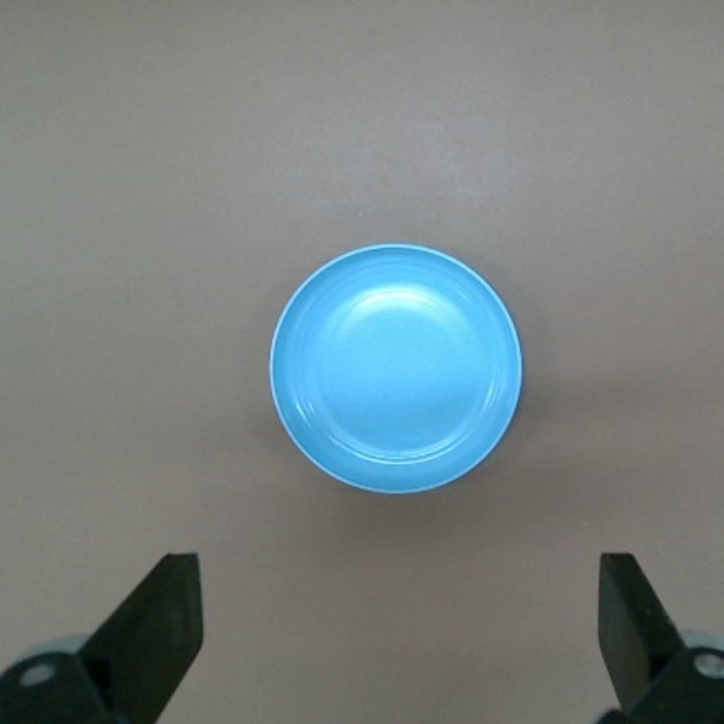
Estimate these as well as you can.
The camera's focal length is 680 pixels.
> left or right for the blue plate at x=395, y=362
Left
> What's the depth to the blue plate at x=395, y=362?
54.8 centimetres
